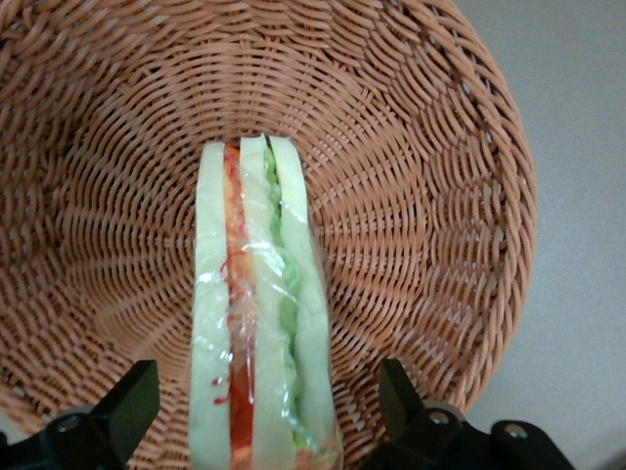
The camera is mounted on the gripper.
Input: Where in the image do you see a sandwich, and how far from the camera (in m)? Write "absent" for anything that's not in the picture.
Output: (259,323), 0.133 meters
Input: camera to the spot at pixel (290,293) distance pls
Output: Depth: 0.143 meters.
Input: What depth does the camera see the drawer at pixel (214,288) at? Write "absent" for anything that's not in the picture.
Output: absent
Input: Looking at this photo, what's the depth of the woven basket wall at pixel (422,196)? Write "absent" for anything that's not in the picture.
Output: Depth: 0.214 meters.
